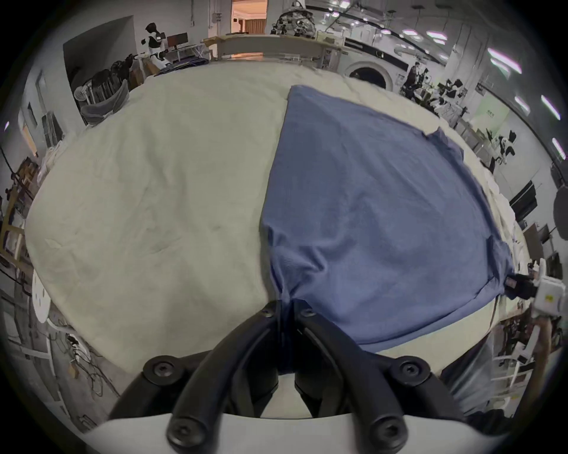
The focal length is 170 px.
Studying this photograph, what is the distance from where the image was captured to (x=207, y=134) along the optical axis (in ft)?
0.649

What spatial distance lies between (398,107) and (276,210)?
26.61 inches

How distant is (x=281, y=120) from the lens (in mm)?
234

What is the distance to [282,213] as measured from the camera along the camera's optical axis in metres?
0.177

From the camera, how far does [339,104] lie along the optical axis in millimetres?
303

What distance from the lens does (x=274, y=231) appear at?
0.547ft

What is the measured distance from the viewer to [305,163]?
0.207m

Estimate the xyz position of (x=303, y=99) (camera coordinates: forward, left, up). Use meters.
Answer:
(0.288, -0.041, 0.271)

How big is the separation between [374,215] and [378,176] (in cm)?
7.3

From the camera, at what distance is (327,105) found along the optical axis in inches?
11.38

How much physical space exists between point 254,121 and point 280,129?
0.043 meters

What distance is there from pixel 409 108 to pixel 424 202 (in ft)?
2.129

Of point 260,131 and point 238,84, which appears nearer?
point 260,131

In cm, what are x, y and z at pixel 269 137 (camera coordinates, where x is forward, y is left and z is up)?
(21.3, 2.0, 12.5)

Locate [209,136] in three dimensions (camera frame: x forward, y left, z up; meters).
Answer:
(0.196, 0.102, 0.125)

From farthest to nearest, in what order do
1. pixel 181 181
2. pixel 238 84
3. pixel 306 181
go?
1. pixel 238 84
2. pixel 306 181
3. pixel 181 181

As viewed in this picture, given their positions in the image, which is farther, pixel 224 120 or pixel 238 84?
pixel 238 84

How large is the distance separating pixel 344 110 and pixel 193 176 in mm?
321

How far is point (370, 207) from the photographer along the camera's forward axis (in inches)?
7.73

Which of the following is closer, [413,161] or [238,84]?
[413,161]

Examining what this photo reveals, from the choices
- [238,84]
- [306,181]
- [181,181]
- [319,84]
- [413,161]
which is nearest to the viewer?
[181,181]

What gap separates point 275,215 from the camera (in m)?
0.176

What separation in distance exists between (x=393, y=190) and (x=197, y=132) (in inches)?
12.00
